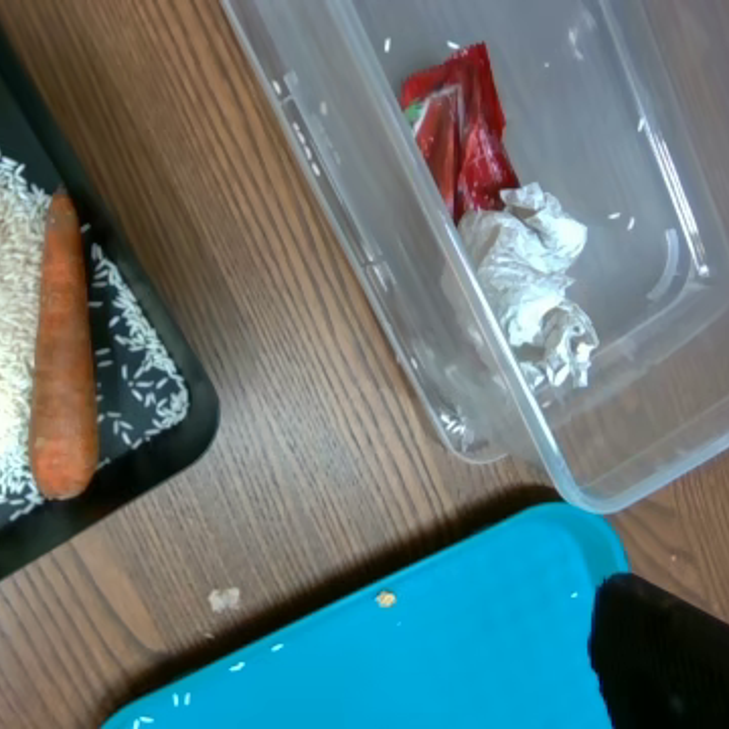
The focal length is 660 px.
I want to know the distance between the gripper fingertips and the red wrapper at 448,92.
260 mm

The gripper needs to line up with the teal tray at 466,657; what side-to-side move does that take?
right: 99 mm

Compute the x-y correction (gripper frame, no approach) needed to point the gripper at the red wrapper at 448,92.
right: 73 mm, then up: 54 mm

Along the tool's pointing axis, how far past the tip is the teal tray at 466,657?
179 mm

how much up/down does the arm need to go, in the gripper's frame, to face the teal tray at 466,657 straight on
down: 225 mm

